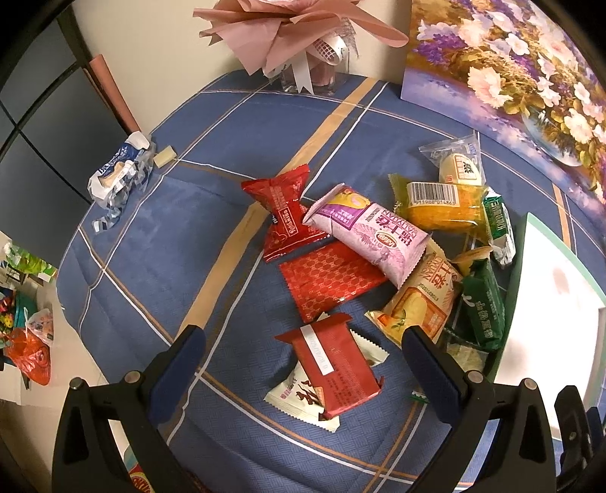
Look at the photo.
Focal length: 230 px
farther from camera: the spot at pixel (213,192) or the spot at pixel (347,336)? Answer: The spot at pixel (213,192).
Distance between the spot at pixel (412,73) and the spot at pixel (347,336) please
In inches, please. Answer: 16.5 inches.
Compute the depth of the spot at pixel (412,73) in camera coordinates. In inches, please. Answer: 10.5 inches.
